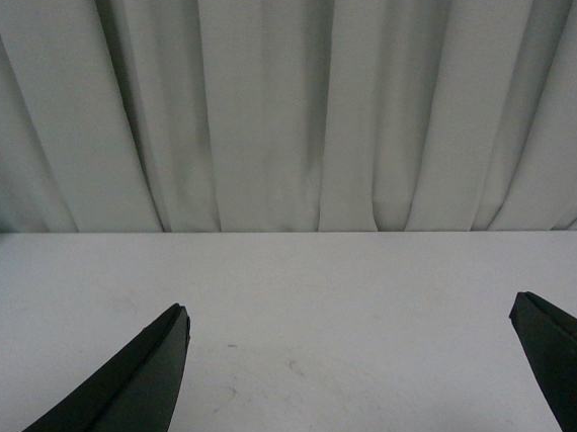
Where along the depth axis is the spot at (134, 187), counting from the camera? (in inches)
22.2
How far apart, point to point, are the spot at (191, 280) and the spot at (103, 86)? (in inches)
10.1
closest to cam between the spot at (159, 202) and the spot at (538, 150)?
spot at (538, 150)
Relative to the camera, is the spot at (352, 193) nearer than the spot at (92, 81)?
No
